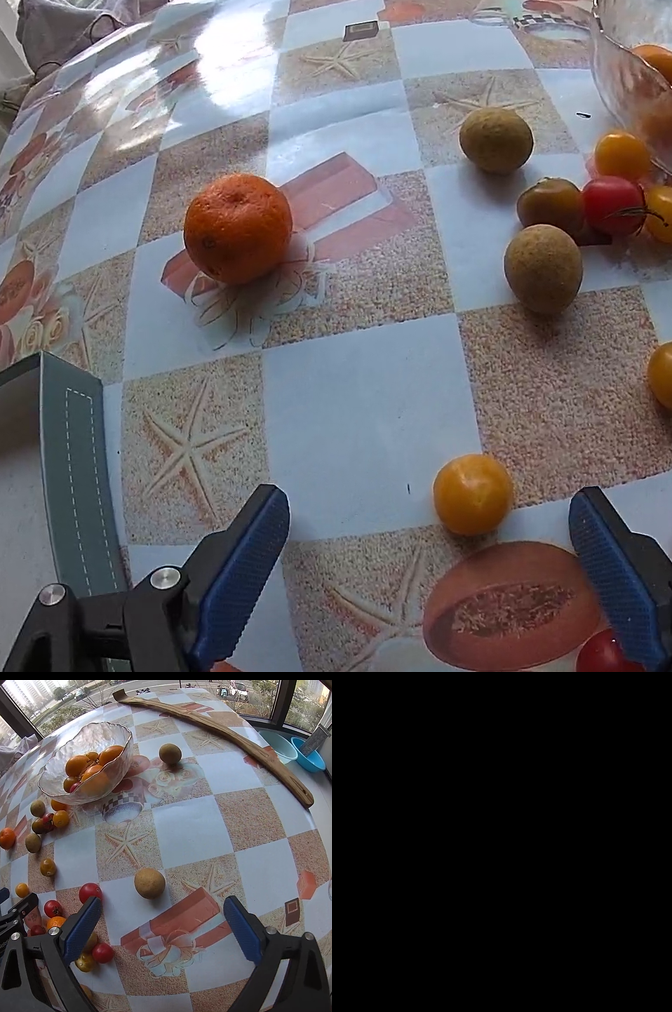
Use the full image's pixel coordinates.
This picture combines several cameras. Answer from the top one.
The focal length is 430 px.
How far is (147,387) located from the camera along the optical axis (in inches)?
6.20

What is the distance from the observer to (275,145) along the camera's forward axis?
0.609ft

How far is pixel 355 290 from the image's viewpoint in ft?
0.481

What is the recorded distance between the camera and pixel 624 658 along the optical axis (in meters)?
0.069

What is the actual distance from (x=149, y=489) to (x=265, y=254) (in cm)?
9.3

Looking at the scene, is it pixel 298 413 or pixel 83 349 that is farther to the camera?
pixel 83 349

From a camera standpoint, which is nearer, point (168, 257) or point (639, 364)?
point (639, 364)

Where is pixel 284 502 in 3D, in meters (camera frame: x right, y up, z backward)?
(-0.016, -0.047, -0.117)

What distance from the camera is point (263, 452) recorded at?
0.135 meters

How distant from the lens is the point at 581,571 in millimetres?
95

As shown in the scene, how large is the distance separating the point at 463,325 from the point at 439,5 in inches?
8.78

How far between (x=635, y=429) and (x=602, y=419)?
0.038ft

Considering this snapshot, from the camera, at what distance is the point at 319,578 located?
0.116 metres

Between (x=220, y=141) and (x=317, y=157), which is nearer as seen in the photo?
(x=317, y=157)

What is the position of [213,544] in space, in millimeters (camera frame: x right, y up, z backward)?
(-29, -44, -84)

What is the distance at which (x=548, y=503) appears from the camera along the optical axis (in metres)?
0.106

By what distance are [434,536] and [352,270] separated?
9.1 centimetres
